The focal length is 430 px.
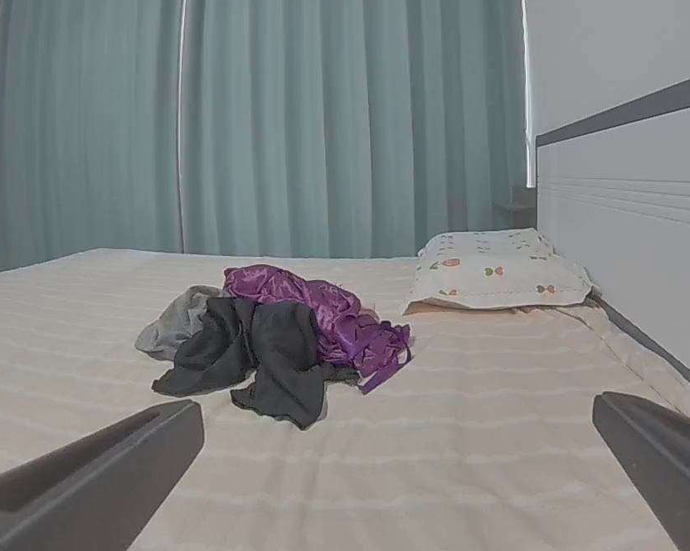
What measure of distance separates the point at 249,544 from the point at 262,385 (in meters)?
0.30

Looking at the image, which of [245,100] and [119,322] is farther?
[245,100]

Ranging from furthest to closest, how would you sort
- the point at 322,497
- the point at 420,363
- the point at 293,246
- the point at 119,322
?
the point at 293,246 > the point at 119,322 > the point at 420,363 > the point at 322,497

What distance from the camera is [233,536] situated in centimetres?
37.7

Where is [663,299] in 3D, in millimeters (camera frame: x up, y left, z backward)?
(-59, -514, -597)

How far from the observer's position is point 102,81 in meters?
2.09

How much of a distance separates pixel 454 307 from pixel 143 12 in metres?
2.22

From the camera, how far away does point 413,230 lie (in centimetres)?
192.5

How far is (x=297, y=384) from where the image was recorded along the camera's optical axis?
0.64 m

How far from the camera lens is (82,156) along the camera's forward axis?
2.22 metres

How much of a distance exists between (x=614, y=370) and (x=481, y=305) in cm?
36.8

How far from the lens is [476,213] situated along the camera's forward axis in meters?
1.90

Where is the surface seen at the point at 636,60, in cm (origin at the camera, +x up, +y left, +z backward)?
(38.6, -54.7, -62.5)

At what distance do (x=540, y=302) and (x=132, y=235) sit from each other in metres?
2.09

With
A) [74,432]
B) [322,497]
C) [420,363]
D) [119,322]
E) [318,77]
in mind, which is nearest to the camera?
[322,497]

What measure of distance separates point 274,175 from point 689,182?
1.75 m

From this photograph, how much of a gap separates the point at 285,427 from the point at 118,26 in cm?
242.8

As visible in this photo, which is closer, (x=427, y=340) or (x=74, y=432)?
(x=74, y=432)

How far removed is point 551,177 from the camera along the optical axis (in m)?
1.25

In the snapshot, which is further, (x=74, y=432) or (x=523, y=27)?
(x=523, y=27)

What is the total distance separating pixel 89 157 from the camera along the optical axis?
2.21 meters

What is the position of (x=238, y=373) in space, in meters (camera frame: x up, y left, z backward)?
(-0.160, 0.172, -0.698)

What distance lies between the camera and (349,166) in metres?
1.91
